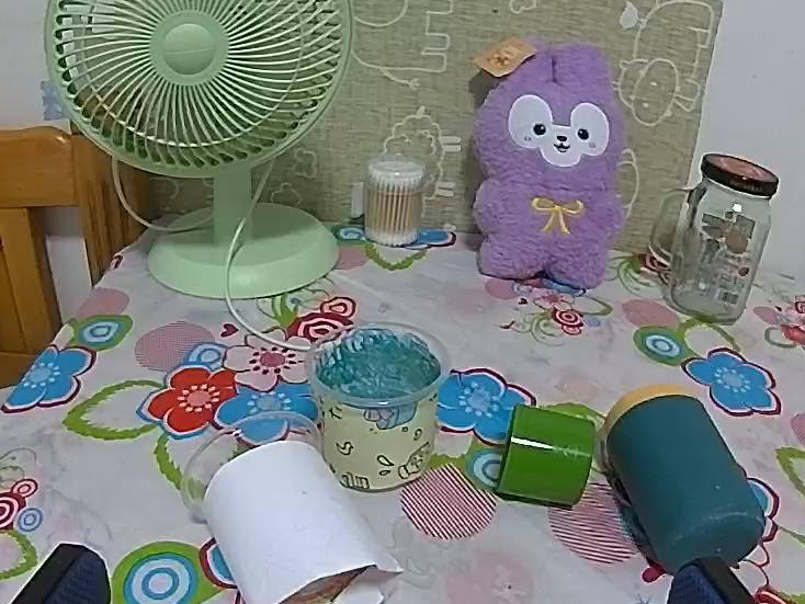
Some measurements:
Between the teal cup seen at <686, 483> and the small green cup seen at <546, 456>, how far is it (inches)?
3.1 in
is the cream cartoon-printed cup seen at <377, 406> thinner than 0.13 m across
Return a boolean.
True
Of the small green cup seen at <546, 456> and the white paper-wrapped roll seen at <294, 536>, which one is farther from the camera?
The small green cup
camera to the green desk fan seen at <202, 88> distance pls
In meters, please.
0.418 m
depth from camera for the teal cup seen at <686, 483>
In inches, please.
12.8 in
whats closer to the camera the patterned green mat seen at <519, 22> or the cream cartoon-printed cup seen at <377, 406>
The cream cartoon-printed cup
